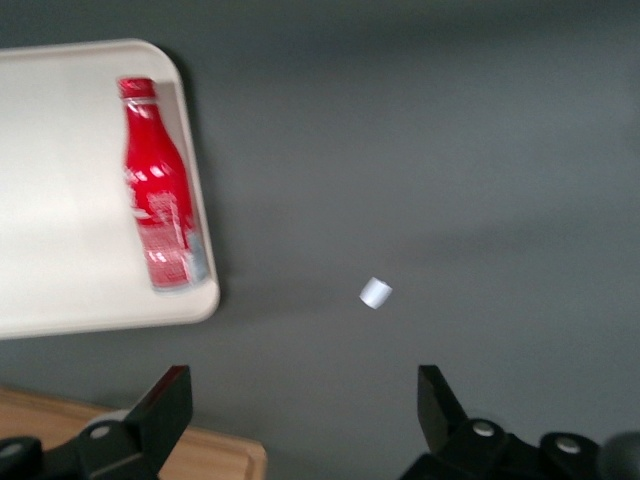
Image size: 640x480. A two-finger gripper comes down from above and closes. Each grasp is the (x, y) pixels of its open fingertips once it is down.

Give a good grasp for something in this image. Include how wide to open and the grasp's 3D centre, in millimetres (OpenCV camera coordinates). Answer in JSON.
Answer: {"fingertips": [[128, 205], [208, 205]], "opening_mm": 76, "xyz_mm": [-150, -33, 369]}

